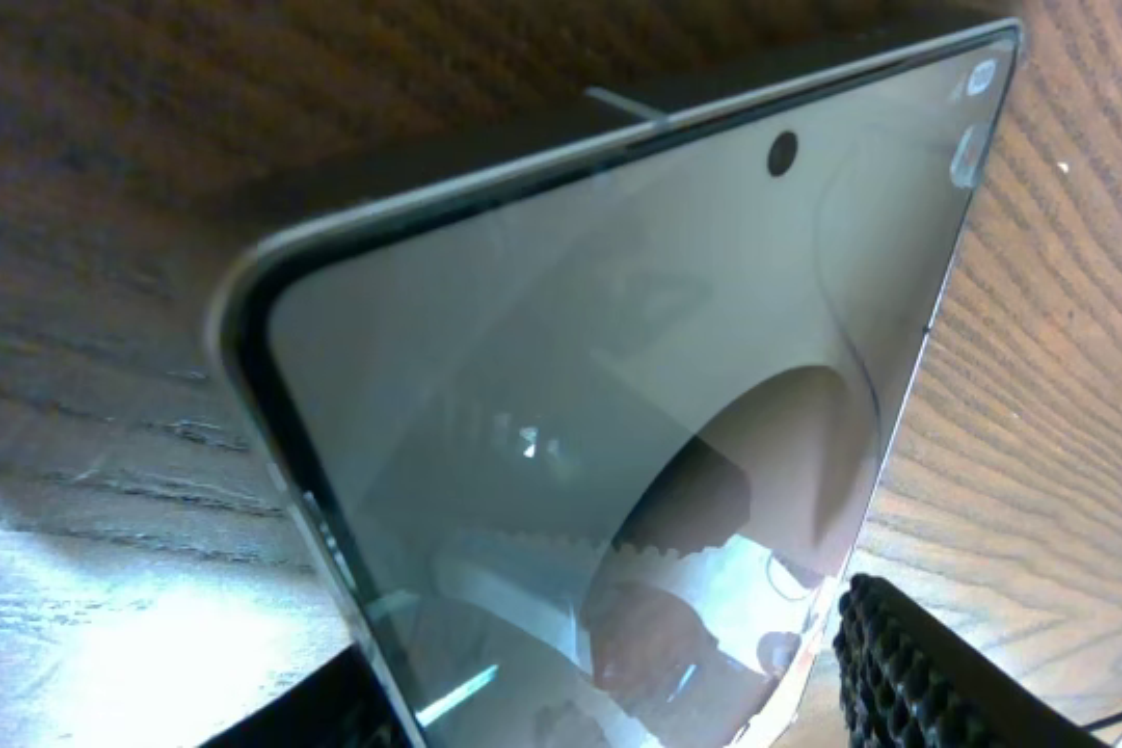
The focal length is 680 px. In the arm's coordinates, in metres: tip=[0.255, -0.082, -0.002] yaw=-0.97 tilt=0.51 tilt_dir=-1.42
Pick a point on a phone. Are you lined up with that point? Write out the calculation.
Phone: at (566, 356)
Spot straight below the gripper: (645, 594)
Offset right in the picture ≈ -0.009 m
Offset up in the picture ≈ 0.046 m
Picture right, in the arm's axes = (cos(yaw), sin(yaw)) = (cos(-0.97), sin(-0.97)) = (0.565, -0.825)
Picture up, in the arm's axes = (-sin(yaw), cos(yaw)) = (0.825, 0.565)
Move = offset right × picture right + offset up × picture up = -0.009 × (0.565, -0.825) + 0.046 × (0.825, 0.565) = (0.033, 0.033) m
Goal = tip + move = (0.255, -0.082) + (0.033, 0.033) = (0.288, -0.049) m
Length of the move = √(0.033² + 0.033²) = 0.047 m
Lined up (within 0.02 m)? 0.047 ≥ 0.02, so no
